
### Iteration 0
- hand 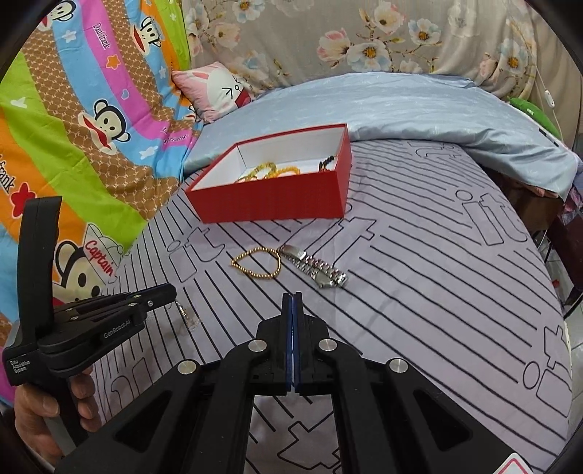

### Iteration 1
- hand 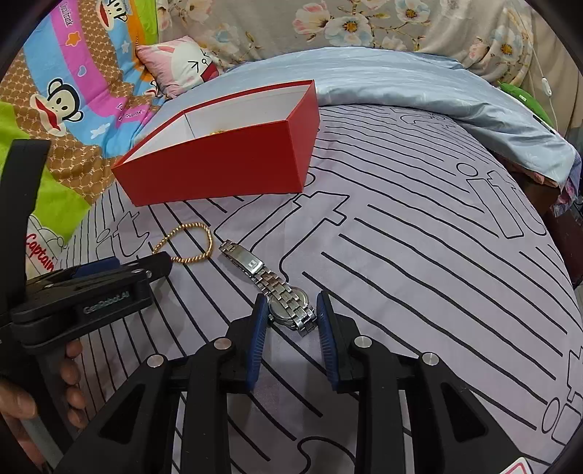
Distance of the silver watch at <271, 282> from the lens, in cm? Approx. 13.5 cm.
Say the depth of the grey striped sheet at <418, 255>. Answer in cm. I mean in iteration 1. Approx. 13.1 cm.
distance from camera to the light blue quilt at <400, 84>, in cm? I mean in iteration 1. Approx. 31.7 cm.
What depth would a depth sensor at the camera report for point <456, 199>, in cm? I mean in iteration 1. Approx. 15.3 cm.
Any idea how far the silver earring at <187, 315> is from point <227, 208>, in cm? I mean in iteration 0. Approx. 15.7 cm.
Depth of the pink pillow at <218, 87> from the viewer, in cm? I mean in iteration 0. Approx. 84.1 cm.
